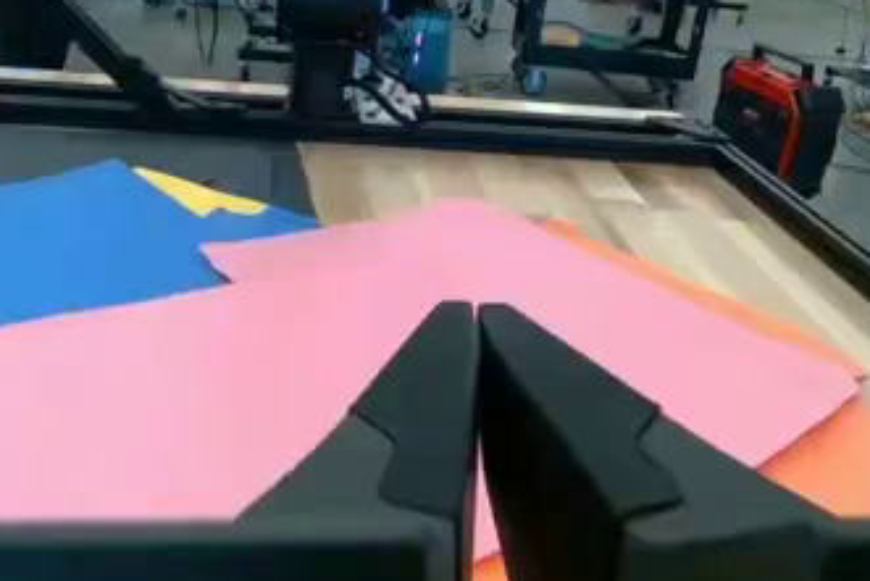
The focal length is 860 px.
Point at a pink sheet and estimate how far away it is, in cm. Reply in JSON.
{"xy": [734, 382], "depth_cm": 44.2}
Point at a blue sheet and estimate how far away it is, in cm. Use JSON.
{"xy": [69, 243], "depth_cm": 52.5}
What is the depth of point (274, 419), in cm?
37.4
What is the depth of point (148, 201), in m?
0.595
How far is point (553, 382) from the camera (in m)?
0.081
